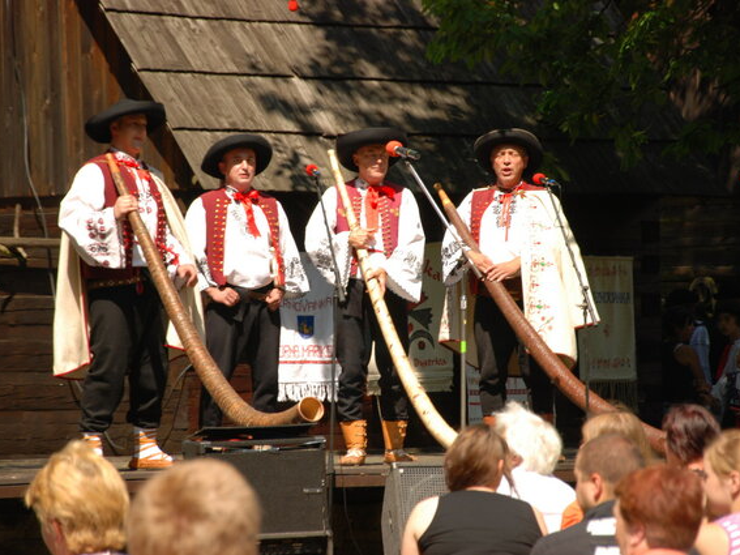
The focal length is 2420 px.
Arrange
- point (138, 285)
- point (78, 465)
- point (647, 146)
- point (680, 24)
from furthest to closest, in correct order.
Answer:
point (647, 146) > point (680, 24) > point (138, 285) > point (78, 465)

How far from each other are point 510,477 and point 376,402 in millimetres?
8243

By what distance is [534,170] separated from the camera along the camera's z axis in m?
15.2

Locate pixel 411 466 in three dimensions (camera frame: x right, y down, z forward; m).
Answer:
(0.19, 0.87, 11.16)

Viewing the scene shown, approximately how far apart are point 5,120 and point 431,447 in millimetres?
3752

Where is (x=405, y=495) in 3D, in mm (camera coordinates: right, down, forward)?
(161, 993, 11049)

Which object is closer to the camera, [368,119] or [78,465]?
[78,465]

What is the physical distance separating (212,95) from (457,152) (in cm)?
197

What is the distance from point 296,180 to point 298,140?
1.77 feet

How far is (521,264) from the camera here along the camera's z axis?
14.0 metres

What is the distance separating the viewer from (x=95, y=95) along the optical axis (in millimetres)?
16847

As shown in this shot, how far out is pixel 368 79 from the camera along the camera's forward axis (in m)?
17.7

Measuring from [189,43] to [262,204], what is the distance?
3.46 metres

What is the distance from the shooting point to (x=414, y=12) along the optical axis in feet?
61.8

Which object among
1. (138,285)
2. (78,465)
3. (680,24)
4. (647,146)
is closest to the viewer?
(78,465)

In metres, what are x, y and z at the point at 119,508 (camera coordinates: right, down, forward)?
(-0.66, 0.61, 6.41)

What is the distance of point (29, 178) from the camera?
16758 mm

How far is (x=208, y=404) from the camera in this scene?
42.4 feet

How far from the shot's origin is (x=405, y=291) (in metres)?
13.6

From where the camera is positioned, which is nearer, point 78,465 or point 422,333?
point 78,465

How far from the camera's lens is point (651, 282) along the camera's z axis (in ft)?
64.2

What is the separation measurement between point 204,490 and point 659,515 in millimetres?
1870

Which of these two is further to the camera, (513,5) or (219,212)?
(513,5)
